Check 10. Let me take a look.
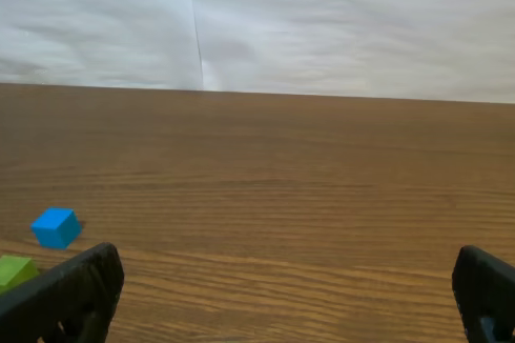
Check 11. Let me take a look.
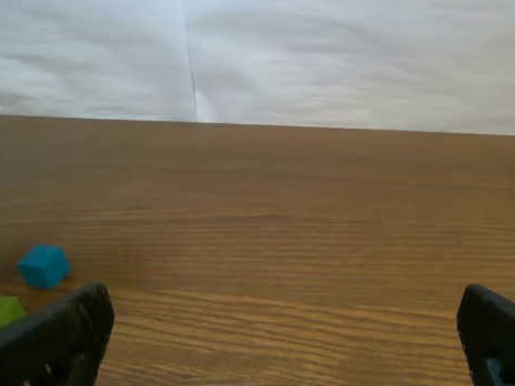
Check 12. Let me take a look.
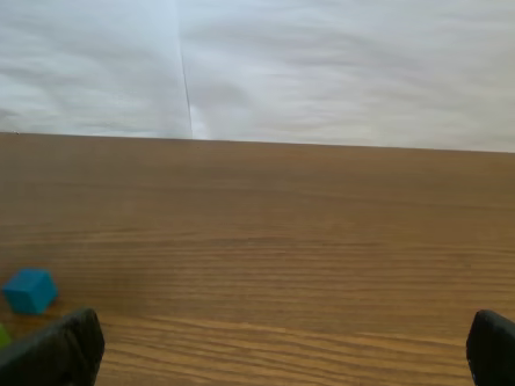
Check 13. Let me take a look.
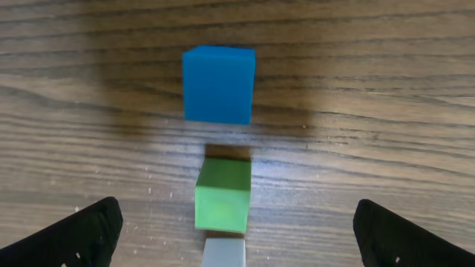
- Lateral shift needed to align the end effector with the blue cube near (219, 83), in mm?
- left: 7 mm
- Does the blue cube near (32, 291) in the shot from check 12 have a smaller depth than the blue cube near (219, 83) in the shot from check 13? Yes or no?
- no
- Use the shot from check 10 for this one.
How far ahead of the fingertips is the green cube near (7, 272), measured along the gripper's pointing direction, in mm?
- 116 mm
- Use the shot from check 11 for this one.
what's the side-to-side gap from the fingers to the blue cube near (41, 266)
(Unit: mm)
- left: 217 mm
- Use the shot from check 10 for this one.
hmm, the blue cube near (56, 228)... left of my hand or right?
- left
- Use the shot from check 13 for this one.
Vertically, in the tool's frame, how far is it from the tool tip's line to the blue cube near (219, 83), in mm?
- up: 48 mm
